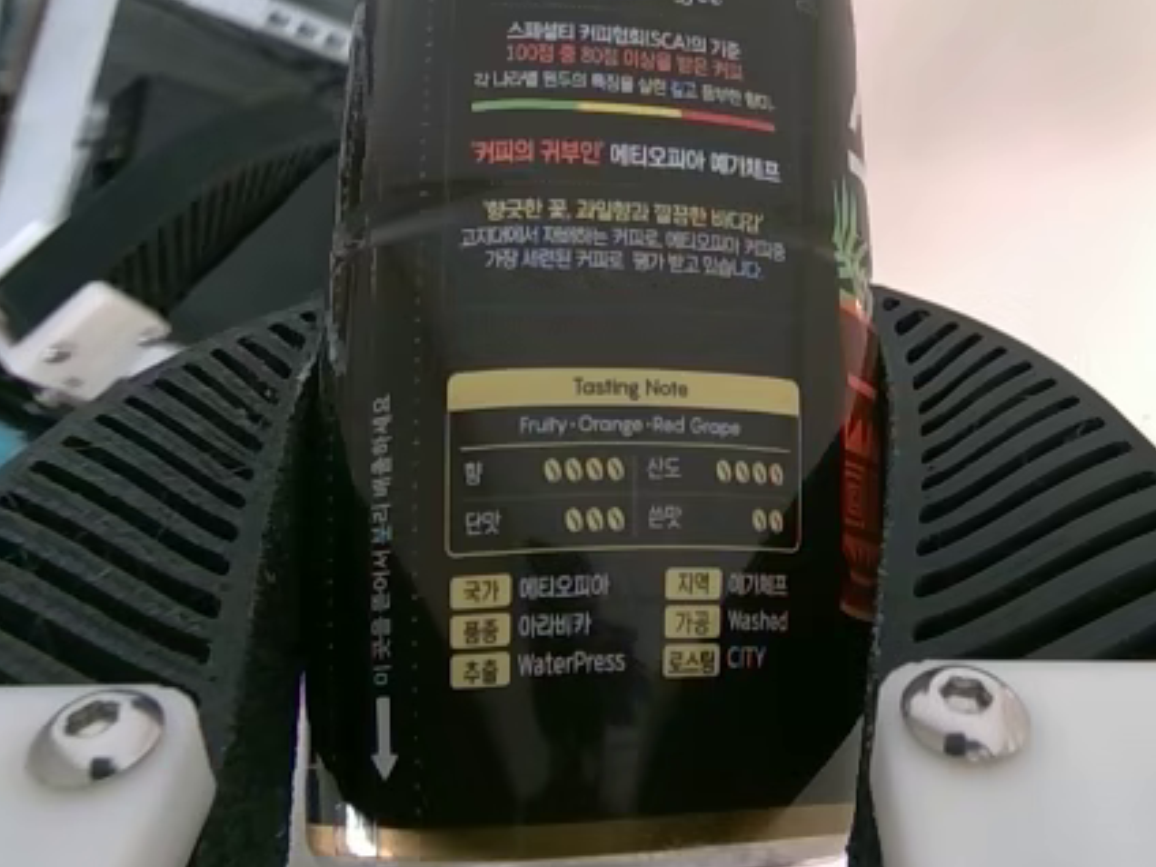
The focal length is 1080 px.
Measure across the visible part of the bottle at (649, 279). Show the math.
Actual size ≈ 5.1 cm
Opposite edges: (333, 279), (868, 279)
Size in the image = 868 − 333 = 535 px
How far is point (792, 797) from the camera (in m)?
0.090
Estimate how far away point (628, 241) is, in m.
0.095
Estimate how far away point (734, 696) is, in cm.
8.9
